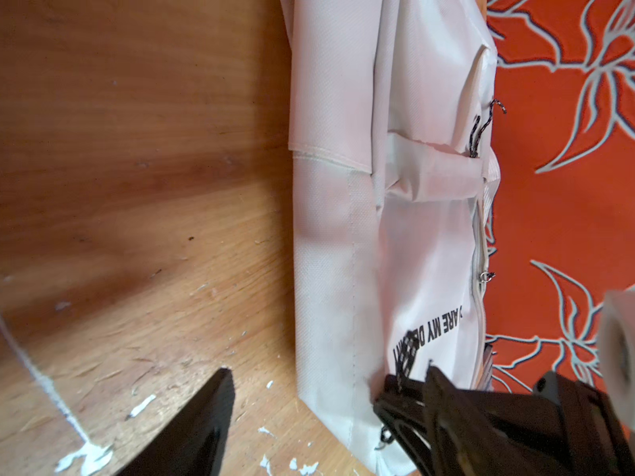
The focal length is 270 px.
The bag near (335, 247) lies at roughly 141 millimeters from the camera.
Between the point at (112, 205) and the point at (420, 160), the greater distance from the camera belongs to the point at (420, 160).
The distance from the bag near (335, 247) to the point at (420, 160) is 103 millimeters.
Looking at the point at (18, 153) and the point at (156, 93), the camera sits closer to the point at (18, 153).
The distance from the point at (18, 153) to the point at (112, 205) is 28 millimeters.
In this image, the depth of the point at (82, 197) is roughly 101 millimeters.
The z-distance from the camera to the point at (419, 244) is 232 millimeters.
